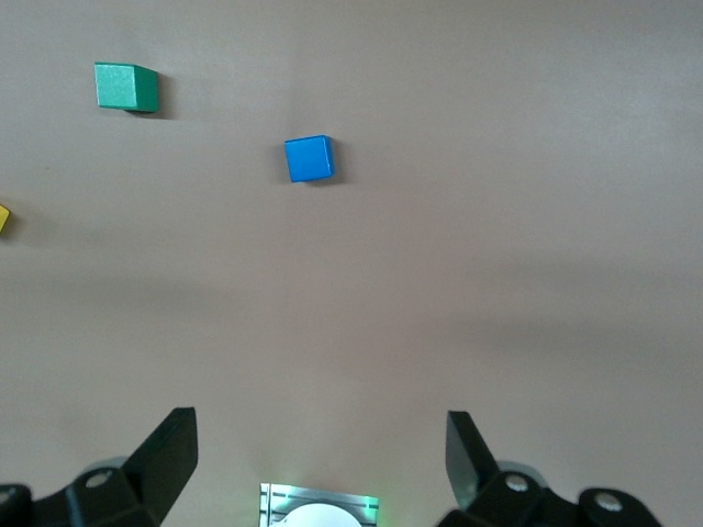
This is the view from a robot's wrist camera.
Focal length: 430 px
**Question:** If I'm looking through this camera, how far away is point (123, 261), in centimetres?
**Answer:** 60.8 cm.

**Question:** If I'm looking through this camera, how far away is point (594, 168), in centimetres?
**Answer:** 53.5 cm.

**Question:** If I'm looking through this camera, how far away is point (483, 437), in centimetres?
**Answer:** 64.8 cm.

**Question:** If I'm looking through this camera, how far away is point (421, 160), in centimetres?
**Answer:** 54.6 cm.

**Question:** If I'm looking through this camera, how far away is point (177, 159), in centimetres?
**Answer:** 56.4 cm.

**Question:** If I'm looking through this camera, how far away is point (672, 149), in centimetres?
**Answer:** 52.3 cm.

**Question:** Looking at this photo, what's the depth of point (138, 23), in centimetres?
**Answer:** 52.2 cm.

